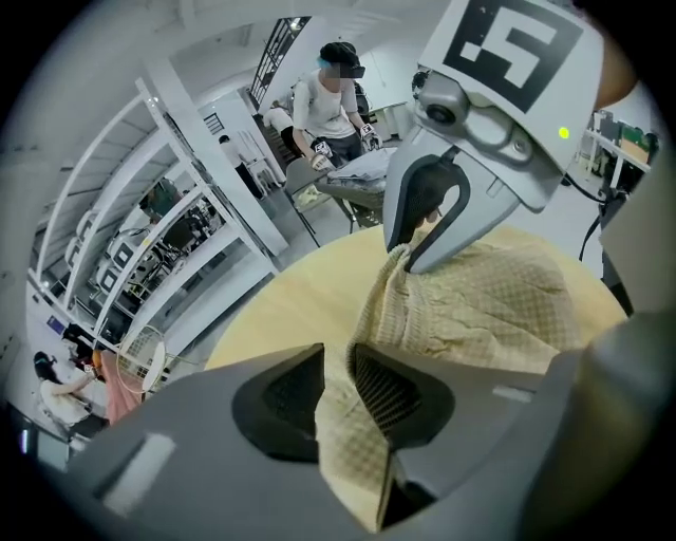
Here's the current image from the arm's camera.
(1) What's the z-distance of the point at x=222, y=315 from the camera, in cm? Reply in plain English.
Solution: The point at x=222, y=315 appears at a camera distance of 154.6 centimetres.
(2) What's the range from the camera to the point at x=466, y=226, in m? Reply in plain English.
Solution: The z-distance from the camera to the point at x=466, y=226 is 0.089 metres.
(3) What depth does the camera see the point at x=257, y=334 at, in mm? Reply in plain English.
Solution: Relative to the camera, the point at x=257, y=334 sits at a depth of 211 millimetres.
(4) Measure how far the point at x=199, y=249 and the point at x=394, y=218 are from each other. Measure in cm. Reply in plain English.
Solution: Taking depth into account, the point at x=199, y=249 and the point at x=394, y=218 are 186.8 centimetres apart.
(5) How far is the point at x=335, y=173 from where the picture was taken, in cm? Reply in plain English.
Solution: Measured from the camera, the point at x=335, y=173 is 87.2 centimetres away.
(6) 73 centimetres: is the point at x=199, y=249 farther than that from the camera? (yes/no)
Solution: Yes.
